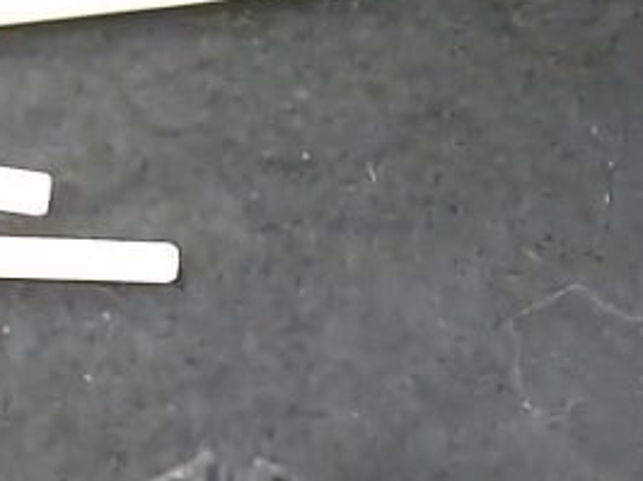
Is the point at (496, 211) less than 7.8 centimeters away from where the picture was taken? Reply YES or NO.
NO
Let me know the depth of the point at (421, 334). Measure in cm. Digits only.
16.8
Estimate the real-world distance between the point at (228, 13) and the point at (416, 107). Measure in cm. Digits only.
3.4
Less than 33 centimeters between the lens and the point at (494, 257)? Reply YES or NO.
YES
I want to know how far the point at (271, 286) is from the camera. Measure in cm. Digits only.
16.6
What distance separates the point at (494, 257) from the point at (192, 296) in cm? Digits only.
4.8
